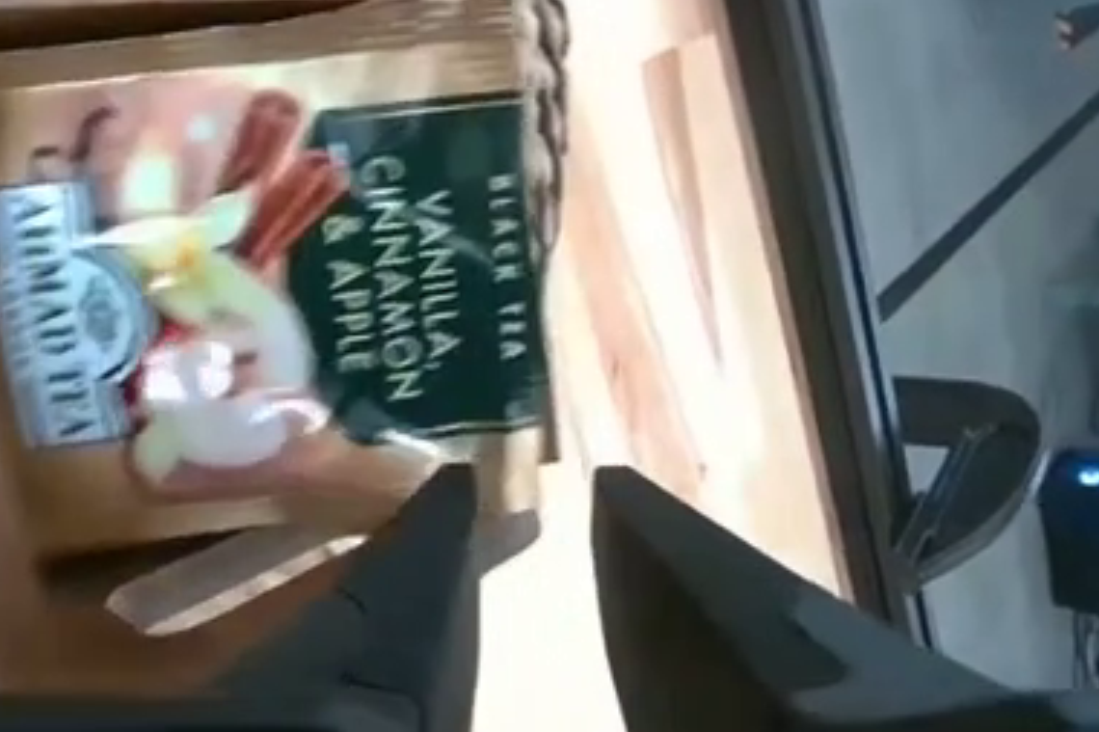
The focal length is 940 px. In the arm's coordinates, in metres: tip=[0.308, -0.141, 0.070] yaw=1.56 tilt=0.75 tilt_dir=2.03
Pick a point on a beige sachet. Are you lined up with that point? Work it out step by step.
Beige sachet: pixel (267, 284)
Where the gripper would land, going straight down: (216, 423)
Offset right in the picture ≈ -0.022 m (as if seen from straight overhead; perspective puts the point's pixel right of the landing spot)
Offset up in the picture ≈ 0.025 m
Picture right, in the arm's axes = (cos(yaw), sin(yaw)) = (cos(1.56), sin(1.56)) = (0.011, 1.000)
Picture up, in the arm's axes = (-sin(yaw), cos(yaw)) = (-1.000, 0.011)
Move = offset right * picture right + offset up * picture up = -0.022 * (0.011, 1.000) + 0.025 * (-1.000, 0.011) = (-0.025, -0.022) m
New position = tip + move = (0.308, -0.141) + (-0.025, -0.022) = (0.283, -0.163) m
Distance to move = sqrt((-0.025)^2 + (-0.022)^2) = 0.033 m
Lined up (within 0.02 m)? 0.033 >= 0.02, so no
